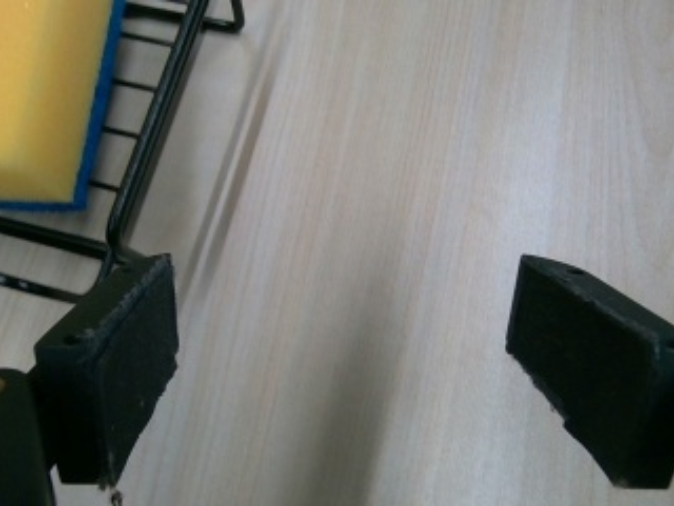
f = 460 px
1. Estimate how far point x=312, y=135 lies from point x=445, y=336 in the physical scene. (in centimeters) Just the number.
8.9
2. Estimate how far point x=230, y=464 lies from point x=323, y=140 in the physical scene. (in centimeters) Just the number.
12.1
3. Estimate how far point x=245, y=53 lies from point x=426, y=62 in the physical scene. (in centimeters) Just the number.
7.4
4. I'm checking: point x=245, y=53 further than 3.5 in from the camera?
yes
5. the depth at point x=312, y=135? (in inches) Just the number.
7.0
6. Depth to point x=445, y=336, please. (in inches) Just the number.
6.3
